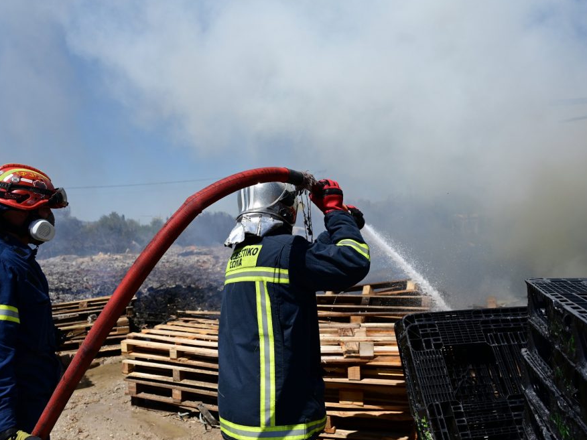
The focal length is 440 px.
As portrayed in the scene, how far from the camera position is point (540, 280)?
6.65 feet

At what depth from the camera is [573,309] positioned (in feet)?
5.23

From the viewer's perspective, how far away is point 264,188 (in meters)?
2.60

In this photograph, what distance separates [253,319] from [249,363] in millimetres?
224

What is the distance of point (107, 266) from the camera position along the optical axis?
15704 millimetres

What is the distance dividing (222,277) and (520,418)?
9.92 m

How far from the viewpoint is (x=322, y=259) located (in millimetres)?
2255

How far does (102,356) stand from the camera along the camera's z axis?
24.7ft

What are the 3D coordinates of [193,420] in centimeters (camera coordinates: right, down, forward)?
(-111, 223, 485)

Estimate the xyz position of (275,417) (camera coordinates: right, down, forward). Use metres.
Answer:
(-0.09, 0.97, 2.17)

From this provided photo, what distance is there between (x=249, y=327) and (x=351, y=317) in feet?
11.6

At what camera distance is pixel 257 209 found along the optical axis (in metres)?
2.57

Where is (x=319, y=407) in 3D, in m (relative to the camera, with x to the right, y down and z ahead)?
(0.14, 0.98, 2.29)

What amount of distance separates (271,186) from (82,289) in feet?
39.1

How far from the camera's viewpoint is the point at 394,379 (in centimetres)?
359

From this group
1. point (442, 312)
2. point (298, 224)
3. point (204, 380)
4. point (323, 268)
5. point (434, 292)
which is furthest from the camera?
point (434, 292)

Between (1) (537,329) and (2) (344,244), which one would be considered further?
(2) (344,244)

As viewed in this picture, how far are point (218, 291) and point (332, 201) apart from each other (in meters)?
7.88

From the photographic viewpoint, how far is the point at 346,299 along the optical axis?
6.54m

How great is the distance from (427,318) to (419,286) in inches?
205

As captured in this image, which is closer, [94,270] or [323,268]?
[323,268]

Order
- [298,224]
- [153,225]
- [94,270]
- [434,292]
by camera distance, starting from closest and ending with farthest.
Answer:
[298,224]
[434,292]
[94,270]
[153,225]

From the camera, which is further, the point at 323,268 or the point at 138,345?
the point at 138,345
